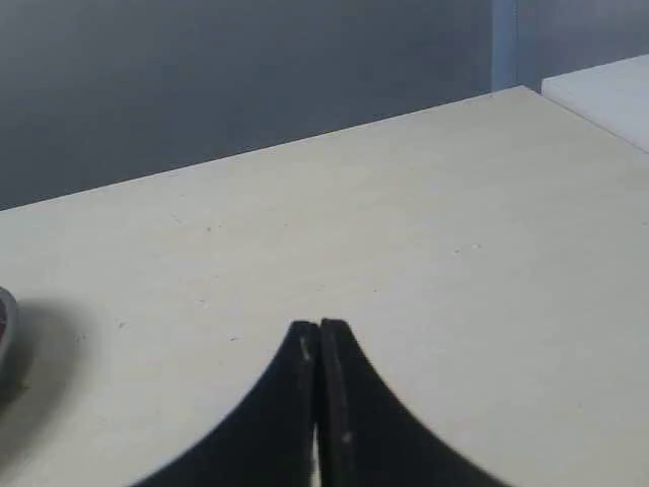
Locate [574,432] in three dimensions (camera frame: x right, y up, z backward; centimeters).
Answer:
(13.5, -11.3, -27.2)

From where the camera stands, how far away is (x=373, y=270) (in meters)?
0.407

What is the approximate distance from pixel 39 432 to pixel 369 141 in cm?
43.3

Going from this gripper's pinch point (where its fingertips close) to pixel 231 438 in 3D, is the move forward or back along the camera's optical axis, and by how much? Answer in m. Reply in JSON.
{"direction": "back", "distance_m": 0.051}

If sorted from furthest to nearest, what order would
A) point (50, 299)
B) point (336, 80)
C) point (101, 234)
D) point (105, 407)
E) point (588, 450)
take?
1. point (336, 80)
2. point (101, 234)
3. point (50, 299)
4. point (105, 407)
5. point (588, 450)

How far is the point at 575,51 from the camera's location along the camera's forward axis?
72.6cm

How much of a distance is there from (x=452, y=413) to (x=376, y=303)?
0.102m

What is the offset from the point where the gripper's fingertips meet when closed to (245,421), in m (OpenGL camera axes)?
(-0.011, 0.002, 0.046)

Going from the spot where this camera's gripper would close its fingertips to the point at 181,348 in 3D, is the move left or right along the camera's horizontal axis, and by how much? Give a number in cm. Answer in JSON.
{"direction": "left", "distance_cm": 10.5}

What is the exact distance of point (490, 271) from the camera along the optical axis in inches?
15.04

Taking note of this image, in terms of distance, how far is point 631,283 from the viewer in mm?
349

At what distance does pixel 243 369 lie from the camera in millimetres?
347

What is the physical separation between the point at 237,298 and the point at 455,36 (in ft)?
1.769

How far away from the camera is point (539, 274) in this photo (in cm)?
37.0

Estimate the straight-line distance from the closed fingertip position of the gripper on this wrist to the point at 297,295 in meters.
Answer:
0.280

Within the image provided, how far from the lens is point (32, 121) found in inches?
28.40

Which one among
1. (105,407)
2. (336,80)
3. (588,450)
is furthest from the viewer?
(336,80)

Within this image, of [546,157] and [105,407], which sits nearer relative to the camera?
[105,407]

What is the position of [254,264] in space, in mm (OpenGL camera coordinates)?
(-61, -37, -444)

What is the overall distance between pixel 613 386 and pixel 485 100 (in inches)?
16.74

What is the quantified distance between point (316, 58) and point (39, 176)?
0.451 m

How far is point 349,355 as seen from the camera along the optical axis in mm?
97

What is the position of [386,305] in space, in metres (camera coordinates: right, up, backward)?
(0.047, -0.062, -0.372)

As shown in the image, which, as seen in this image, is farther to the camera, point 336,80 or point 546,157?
point 336,80

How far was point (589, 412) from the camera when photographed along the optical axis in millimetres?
280

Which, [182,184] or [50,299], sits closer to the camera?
[50,299]

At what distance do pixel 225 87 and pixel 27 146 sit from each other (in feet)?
0.985
